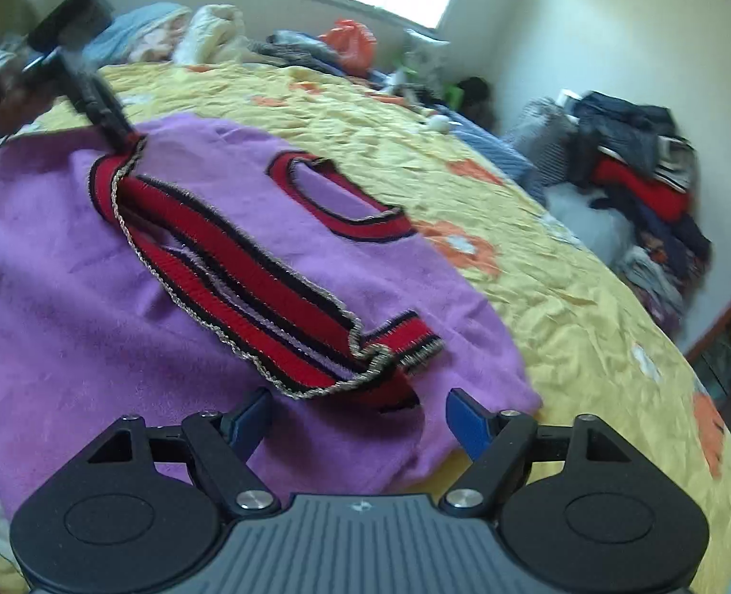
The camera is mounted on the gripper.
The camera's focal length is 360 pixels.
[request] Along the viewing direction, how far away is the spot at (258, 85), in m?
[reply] 0.609 m
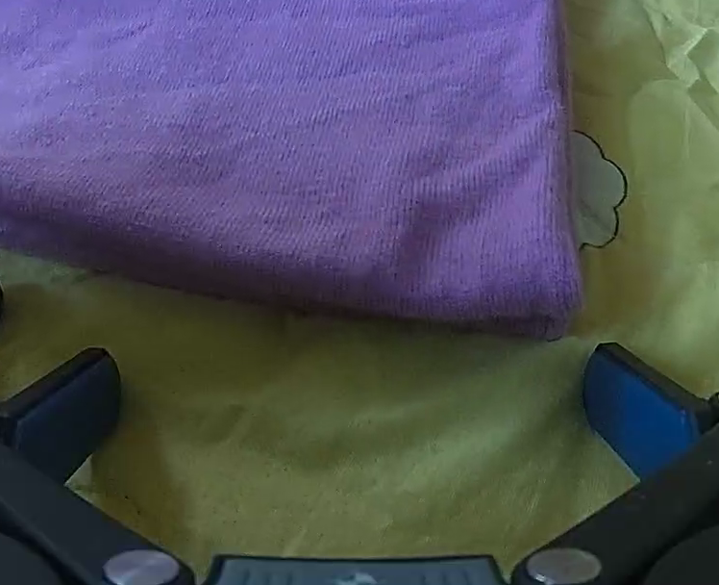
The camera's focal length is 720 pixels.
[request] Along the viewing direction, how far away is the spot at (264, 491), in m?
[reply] 0.132 m
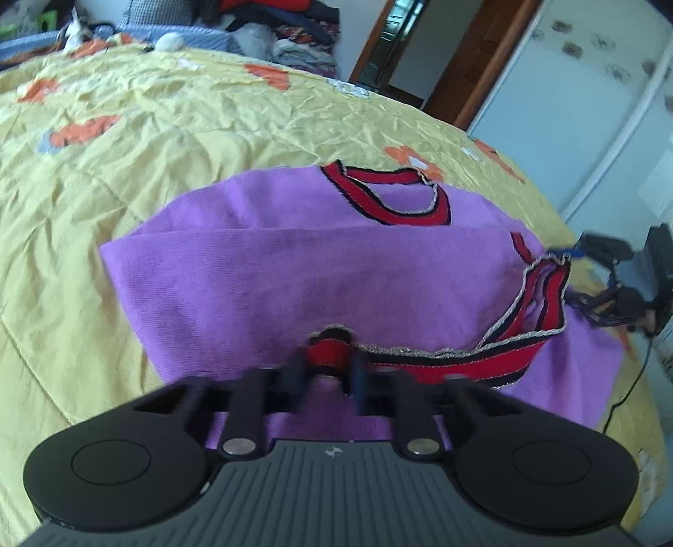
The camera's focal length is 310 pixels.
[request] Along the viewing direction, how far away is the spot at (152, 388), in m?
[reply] 0.129 m
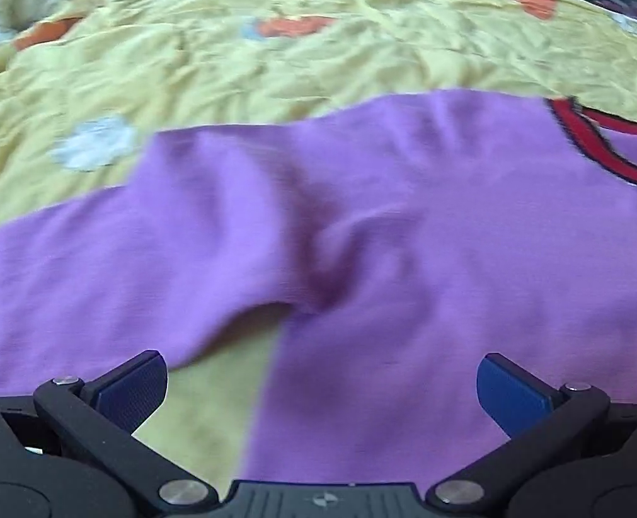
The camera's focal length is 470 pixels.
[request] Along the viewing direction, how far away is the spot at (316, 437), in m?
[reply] 0.176 m
